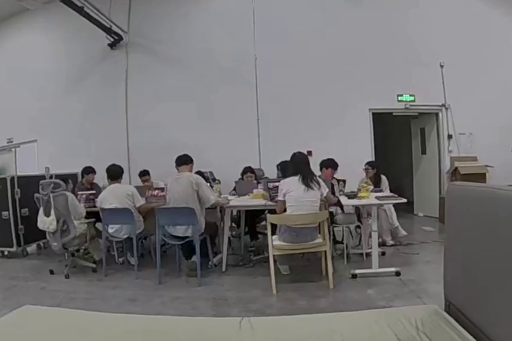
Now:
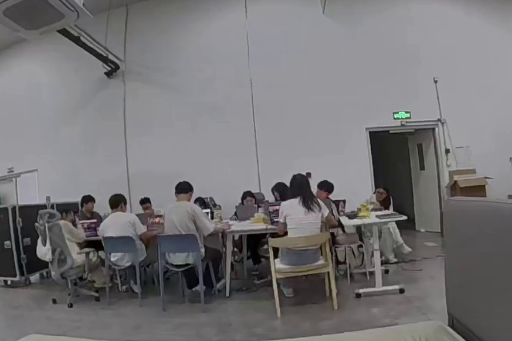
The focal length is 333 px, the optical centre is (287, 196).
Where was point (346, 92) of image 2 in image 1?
[351, 72]
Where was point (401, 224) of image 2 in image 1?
[399, 207]
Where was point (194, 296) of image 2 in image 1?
[190, 270]
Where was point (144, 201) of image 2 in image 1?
[143, 174]
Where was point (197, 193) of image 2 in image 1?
[197, 166]
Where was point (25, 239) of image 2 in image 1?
[23, 209]
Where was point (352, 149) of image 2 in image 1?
[354, 129]
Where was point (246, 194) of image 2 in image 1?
[246, 170]
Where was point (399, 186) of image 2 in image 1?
[399, 168]
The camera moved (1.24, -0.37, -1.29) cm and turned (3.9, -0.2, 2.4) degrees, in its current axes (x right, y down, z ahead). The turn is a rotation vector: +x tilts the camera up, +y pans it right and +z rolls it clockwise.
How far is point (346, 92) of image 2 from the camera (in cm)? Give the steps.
Match in image 1: (351, 72)
Lens distortion: too large to triangulate
Estimated depth ≈ 605.9 cm
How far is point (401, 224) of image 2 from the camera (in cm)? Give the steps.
Match in image 1: (399, 207)
Lens distortion: small
Corrected for the turn = (399, 207) rotated by (-3.9, 0.2, -2.4) degrees = (402, 225)
Disparity in x = 402 - 401 = 1 px, too small to triangulate
Estimated depth ≈ 737.7 cm
